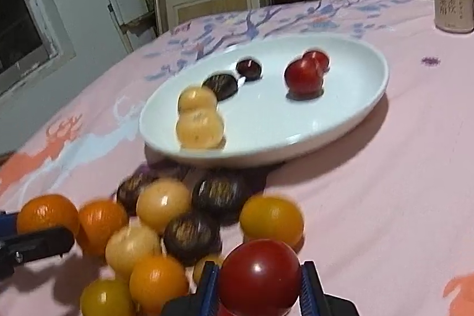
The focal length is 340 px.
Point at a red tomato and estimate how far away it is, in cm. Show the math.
Position in the image: (259, 279)
Edge pixels: (218, 281), (300, 281)
Span in pixels = 300 − 218 = 82 px
True span ≈ 2.7 cm
Depth = focal length × true span / span in pixels = 340 × 2.7 / 82 = 11.2 cm
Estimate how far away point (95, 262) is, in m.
0.243
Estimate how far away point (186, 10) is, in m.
1.477
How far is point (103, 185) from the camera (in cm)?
32.1
